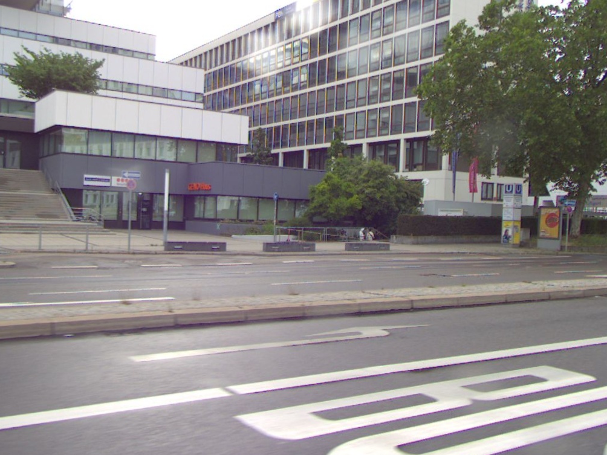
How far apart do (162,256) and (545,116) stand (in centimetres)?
2495

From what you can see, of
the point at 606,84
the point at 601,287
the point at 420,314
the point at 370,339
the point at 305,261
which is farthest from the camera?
the point at 606,84

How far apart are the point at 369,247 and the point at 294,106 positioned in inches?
1799

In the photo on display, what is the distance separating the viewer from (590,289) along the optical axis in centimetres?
1471

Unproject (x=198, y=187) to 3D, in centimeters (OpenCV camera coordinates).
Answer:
(-803, -296, 4446)

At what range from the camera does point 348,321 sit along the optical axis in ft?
31.8

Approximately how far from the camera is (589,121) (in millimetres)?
34719

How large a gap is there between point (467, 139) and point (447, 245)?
30.0 feet

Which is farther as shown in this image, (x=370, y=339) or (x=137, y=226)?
(x=137, y=226)

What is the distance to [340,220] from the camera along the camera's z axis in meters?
54.1

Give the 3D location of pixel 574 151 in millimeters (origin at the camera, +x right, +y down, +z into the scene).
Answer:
(15490, -4260, 37246)

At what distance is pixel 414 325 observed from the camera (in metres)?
9.24

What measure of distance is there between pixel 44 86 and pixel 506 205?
35837mm

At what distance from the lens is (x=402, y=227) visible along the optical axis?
130 feet

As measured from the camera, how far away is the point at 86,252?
21303 mm

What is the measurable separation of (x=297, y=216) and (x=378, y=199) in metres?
7.14

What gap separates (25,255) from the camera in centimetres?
1927

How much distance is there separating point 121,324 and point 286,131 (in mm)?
68738

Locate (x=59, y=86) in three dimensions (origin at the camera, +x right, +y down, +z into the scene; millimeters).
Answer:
(-16935, -9422, 39412)

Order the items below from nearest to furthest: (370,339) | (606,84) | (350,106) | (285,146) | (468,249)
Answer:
(370,339), (468,249), (606,84), (350,106), (285,146)

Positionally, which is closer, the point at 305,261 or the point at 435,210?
the point at 305,261

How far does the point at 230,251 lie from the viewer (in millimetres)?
25529
